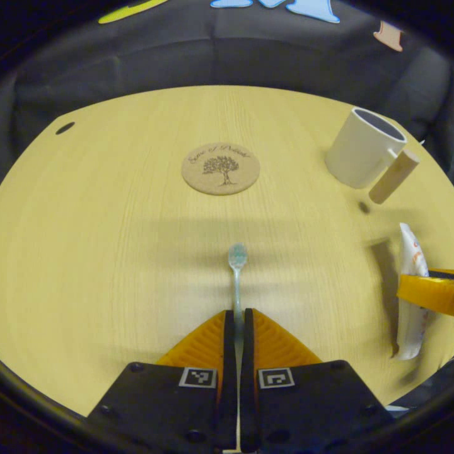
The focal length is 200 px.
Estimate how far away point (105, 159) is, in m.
0.232
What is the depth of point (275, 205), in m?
0.211
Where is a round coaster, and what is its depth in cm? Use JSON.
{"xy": [221, 164], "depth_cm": 23.1}
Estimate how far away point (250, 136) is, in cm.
27.1
